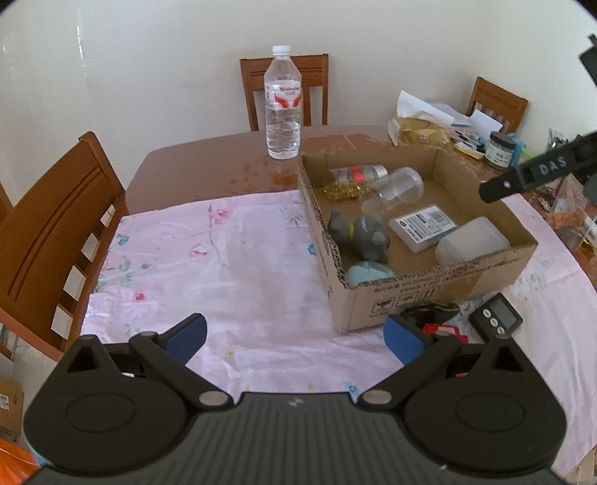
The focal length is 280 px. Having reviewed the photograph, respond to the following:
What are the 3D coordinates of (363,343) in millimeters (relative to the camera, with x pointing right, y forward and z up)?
(65, 251, -88)

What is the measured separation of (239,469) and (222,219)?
0.365 metres

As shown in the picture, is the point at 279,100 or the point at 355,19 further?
the point at 355,19

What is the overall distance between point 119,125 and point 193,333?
136.2 centimetres

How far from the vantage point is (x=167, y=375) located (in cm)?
6.6

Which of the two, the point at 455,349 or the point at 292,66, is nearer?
the point at 455,349

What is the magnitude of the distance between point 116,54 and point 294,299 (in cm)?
130.0

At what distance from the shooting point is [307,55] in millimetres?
987

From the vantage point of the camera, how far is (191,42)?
0.869 meters

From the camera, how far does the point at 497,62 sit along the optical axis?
0.919 metres

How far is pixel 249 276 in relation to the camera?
307mm

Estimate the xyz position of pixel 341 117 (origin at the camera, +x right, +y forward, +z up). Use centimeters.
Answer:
(22.9, 126.1, 66.5)

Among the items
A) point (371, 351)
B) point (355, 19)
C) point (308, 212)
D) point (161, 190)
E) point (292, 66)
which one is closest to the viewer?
point (371, 351)

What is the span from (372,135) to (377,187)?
351 millimetres

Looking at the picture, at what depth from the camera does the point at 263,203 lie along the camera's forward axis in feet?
1.320

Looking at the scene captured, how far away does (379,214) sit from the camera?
1.135 ft

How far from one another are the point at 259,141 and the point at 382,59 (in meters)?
0.970

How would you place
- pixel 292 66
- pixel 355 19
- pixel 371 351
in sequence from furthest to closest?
1. pixel 355 19
2. pixel 292 66
3. pixel 371 351

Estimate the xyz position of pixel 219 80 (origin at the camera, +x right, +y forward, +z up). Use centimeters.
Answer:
(-33.3, 102.1, 74.9)

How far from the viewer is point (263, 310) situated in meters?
0.276

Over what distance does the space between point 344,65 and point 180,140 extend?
0.851m

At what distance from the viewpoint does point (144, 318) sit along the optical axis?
0.268 meters

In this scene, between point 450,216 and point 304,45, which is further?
point 304,45
